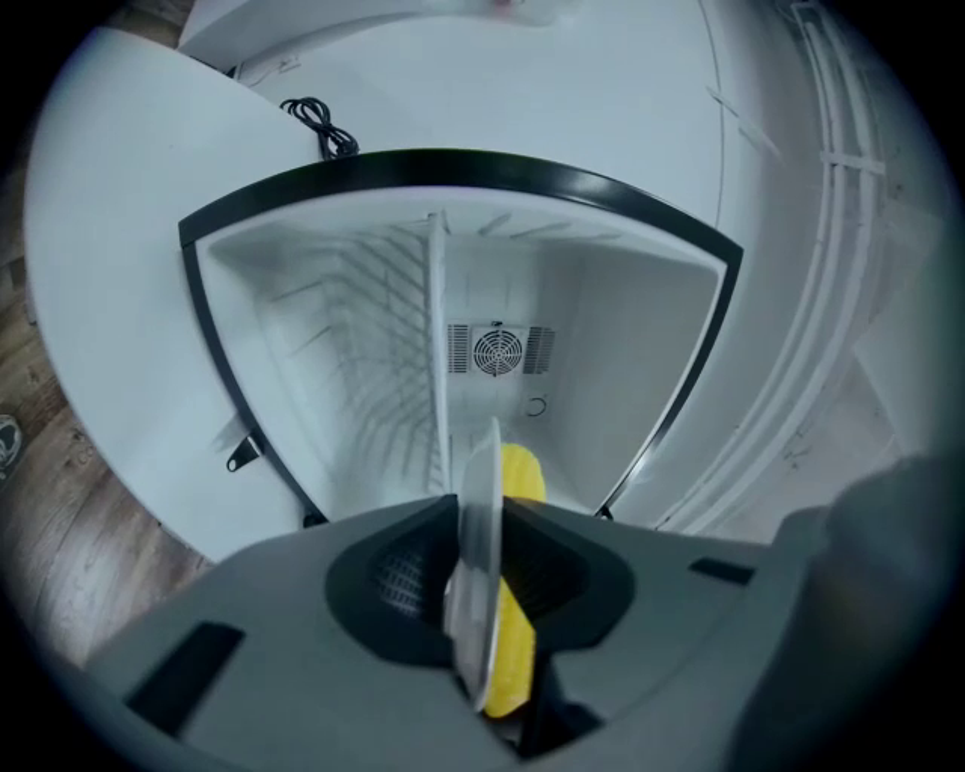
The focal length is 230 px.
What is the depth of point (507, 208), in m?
0.11
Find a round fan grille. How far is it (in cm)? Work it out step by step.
Location: (499, 352)
Edge pixels: (480, 369), (515, 335)
Span in pixels = sqrt((515 - 480)^2 + (369 - 335)^2) = 49 px
Real span ≈ 8.3 cm
Depth = focal length * real span / span in pixels = 230 * 8.3 / 49 = 39.0 cm
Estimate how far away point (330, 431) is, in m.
0.29
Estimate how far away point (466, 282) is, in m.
0.32
